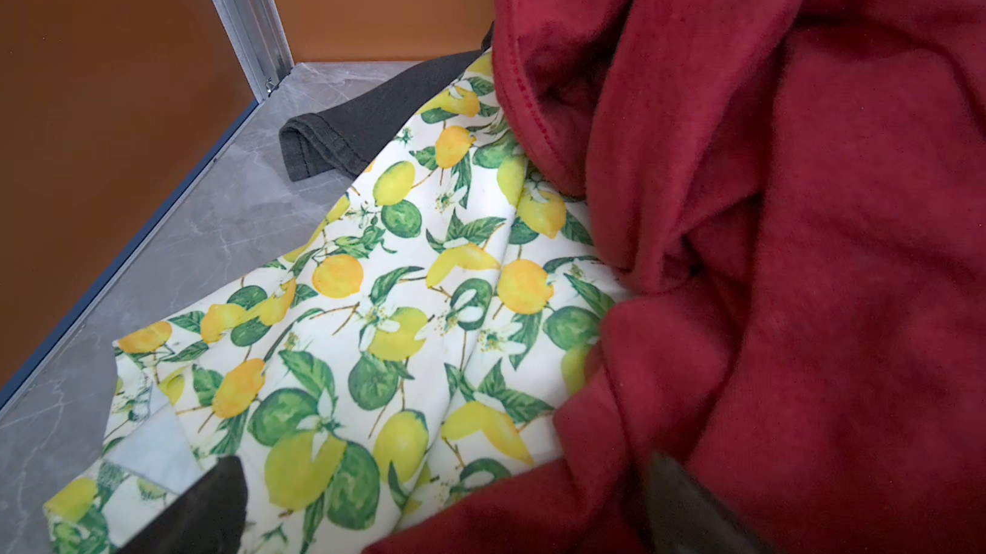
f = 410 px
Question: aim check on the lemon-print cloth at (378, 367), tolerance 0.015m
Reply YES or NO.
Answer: NO

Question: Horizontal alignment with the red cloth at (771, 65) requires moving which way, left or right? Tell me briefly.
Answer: The red cloth at (771, 65) lies to the gripper's right.

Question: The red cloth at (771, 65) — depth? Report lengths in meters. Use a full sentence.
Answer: In camera coordinates, the red cloth at (771, 65) has a depth of 0.112m.

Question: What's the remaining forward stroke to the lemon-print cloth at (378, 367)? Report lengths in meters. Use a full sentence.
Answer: The along-axis distance from the fingertips to the lemon-print cloth at (378, 367) works out to 0.058m.

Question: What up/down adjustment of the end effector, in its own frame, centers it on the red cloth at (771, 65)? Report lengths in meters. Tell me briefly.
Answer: Move 0.079m up.

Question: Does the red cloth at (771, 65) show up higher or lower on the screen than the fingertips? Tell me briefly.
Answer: The red cloth at (771, 65) is higher in the shot.

